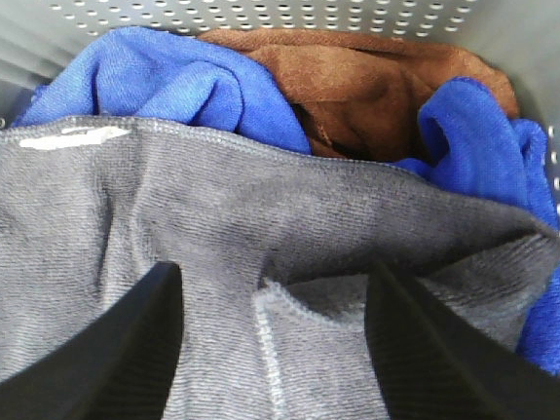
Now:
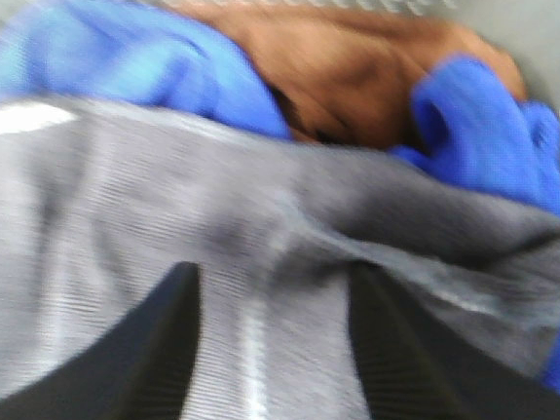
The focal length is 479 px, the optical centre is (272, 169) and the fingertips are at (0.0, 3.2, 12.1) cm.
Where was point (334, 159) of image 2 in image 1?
[349, 169]
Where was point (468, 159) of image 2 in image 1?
[465, 168]
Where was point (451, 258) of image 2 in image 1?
[441, 252]
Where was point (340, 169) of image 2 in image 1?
[354, 177]
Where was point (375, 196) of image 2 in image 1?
[382, 200]
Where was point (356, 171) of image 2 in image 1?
[368, 179]
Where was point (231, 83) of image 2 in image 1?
[262, 104]
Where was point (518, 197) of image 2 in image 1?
[506, 201]
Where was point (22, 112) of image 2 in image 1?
[86, 130]
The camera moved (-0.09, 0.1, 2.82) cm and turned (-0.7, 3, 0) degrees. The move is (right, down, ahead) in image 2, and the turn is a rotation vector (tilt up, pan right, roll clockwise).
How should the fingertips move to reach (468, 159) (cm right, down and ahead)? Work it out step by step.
In image 1: (465, 168)
Lens distortion: small
Without the rotation = (465, 168) rotated by (0.7, -3, 0) degrees = (436, 162)
Shift in x = 436 - 468 = -32 px
Pixels from centre = 436 - 272 = 164 px
Depth = (focal length · move right - pixels from centre · move ahead) / shift = (479 · (-0.09) - 164 · 2.82) / (-32) = (-43.11 - 462.48) / (-32) = -505.59 / (-32) = 15.8 cm
Right of the camera = (x - centre x) · depth / focal length = (468 - 272) · 15.8 / 479 = 6.5 cm
Down from the camera = (y - centre y) · depth / focal length = (159 - 169) · 15.8 / 479 = -0.3 cm
From the fingertips = (right, down, depth) - fingertips = (6.5, -0.3, 15.8) - (0.0, 3.2, 12.1) = (6.5, -3.5, 3.7) cm
Between the fingers? no
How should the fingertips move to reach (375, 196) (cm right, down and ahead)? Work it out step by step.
In image 1: (382, 200)
Lens distortion: small
Without the rotation = (382, 200) rotated by (0.7, -3, 0) degrees = (356, 194)
Shift in x = 356 - 375 = -19 px
Pixels from centre = 356 - 272 = 84 px
Depth = (focal length · move right - pixels from centre · move ahead) / shift = (479 · (-0.09) - 84 · 2.82) / (-19) = (-43.11 - 236.88) / (-19) = -279.99 / (-19) = 14.7 cm
Right of the camera = (x - centre x) · depth / focal length = (375 - 272) · 14.7 / 479 = 3.2 cm
Down from the camera = (y - centre y) · depth / focal length = (196 - 169) · 14.7 / 479 = 0.8 cm
From the fingertips = (right, down, depth) - fingertips = (3.2, 0.8, 14.7) - (0.0, 3.2, 12.1) = (3.2, -2.4, 2.6) cm
Between the fingers? no
